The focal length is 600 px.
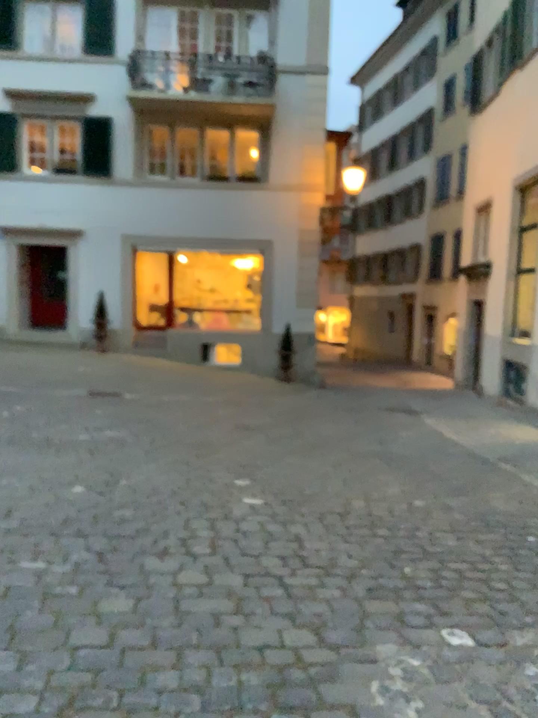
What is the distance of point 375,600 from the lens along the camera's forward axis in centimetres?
286

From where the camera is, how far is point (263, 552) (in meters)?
3.34

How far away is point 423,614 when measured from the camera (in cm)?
277

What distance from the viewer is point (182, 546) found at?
10.9 ft

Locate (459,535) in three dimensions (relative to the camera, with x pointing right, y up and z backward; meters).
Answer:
(1.26, -1.21, -3.95)

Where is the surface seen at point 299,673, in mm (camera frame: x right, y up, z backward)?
(117, -1177, -2203)

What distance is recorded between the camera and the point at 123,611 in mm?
2527

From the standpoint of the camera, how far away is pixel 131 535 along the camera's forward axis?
340cm

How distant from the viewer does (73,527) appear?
3445 mm

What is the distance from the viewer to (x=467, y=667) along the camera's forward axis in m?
2.38

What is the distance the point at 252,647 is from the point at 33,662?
80 cm

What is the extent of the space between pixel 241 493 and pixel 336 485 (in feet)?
2.88

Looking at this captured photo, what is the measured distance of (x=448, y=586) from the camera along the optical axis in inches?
123

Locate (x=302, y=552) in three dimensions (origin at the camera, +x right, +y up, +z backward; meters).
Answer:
(0.20, -1.14, -3.40)

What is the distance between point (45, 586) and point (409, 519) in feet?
8.24
